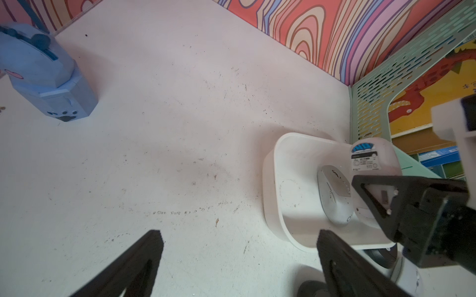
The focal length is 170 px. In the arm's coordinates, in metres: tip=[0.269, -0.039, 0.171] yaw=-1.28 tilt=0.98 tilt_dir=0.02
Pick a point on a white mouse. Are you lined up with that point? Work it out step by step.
White mouse: pixel (333, 183)
Going straight down, the gripper lands at: (196, 236)
Gap right in the image ≈ 0.245 m
Gap up in the image ≈ 0.083 m
Image right, in the arm's axes = (cos(yaw), sin(yaw)) = (cos(-1.28), sin(-1.28)) = (0.287, -0.958)
Image up, in the arm's axes = (-sin(yaw), cos(yaw)) = (0.958, 0.287)
Move = gap right × image right + gap up × image up = 0.245 × (0.287, -0.958) + 0.083 × (0.958, 0.287) = (0.150, -0.211) m
Goal = tip + move = (0.269, -0.039) + (0.150, -0.211) = (0.419, -0.250) m
Length of the move = √(0.150² + (-0.211)²) = 0.259 m
Lined up (within 0.02 m)? 0.259 ≥ 0.02, so no
